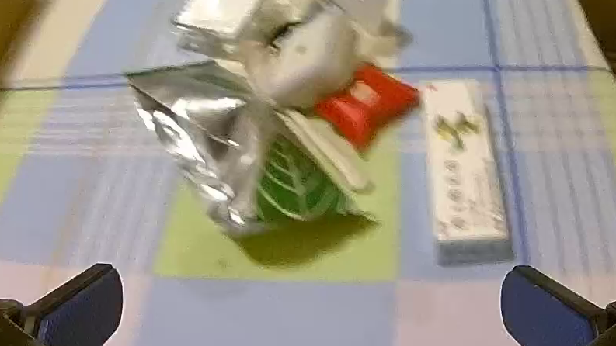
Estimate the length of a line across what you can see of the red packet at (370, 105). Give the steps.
True size ≈ 3.7 cm
Endpoints: (351, 83), (386, 123)
Apparent size = sqrt((386 - 351)^2 + (123 - 83)^2) = 53 px
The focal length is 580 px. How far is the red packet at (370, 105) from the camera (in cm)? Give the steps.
Depth = focal length * true size / apparent size = 580 * 3.7 / 53 = 40.5 cm
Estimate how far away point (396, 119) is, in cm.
40.9
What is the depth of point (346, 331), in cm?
30.9
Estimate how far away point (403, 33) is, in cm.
46.8
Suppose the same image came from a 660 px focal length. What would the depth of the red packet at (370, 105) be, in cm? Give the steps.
Depth = focal length * true size / apparent size = 660 * 3.7 / 53 = 46.1 cm
